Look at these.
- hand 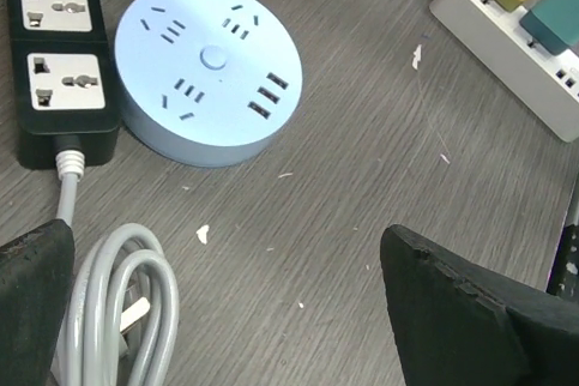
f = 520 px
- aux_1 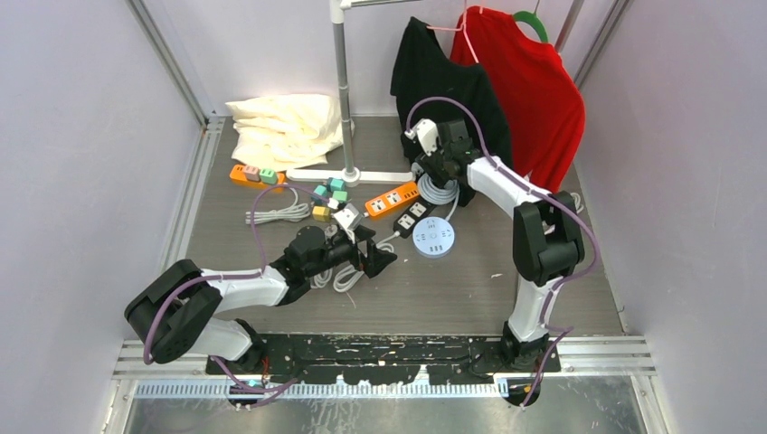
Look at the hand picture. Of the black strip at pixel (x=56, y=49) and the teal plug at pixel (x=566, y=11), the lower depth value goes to the black strip.
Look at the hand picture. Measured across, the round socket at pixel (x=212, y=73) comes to 4.2 inches.
